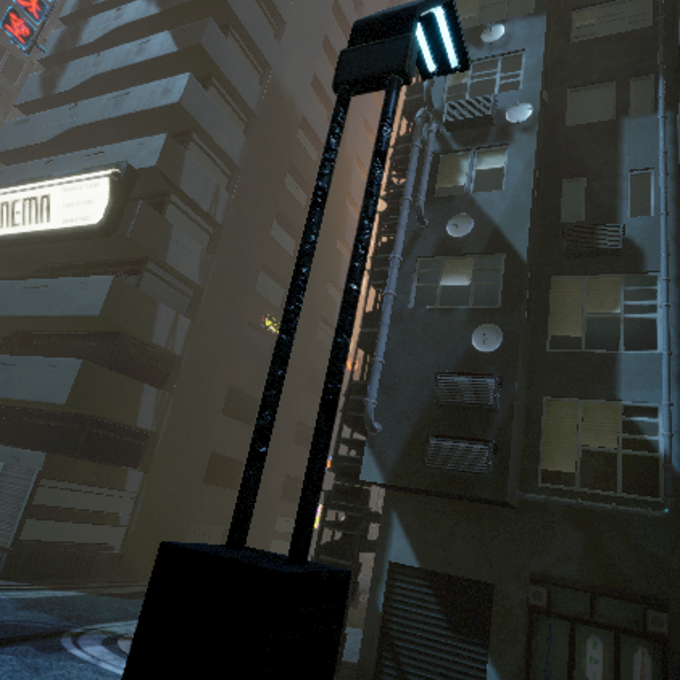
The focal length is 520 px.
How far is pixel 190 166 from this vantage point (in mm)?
20847

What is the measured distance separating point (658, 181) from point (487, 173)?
13.0ft

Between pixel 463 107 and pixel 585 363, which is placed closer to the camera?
pixel 585 363

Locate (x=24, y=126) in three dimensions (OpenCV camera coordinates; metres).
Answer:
(-14.74, -10.06, 25.28)

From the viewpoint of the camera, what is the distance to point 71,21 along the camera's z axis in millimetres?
28708

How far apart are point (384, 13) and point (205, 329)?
1948 cm

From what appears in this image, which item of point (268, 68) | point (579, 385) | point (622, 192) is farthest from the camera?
point (268, 68)

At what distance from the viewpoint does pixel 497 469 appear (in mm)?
9536

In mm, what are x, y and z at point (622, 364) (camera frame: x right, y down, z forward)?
(6031, 529, 10611)

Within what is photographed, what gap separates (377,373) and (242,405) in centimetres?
1526

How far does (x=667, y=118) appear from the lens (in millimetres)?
12233

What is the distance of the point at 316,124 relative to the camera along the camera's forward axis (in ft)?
95.6

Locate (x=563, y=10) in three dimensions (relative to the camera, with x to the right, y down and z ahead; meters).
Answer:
(6.65, -9.76, 14.96)

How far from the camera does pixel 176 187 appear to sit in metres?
20.4

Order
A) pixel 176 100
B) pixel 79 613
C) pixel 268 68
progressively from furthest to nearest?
pixel 268 68 > pixel 176 100 > pixel 79 613

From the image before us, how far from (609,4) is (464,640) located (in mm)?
17035

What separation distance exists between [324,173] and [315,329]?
26.6 meters

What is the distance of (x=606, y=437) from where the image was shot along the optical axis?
405 inches

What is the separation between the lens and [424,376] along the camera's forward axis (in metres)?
10.9

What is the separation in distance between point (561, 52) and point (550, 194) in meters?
4.83

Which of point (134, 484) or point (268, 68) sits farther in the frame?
point (268, 68)

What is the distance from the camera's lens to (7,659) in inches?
362

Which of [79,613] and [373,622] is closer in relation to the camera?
[373,622]
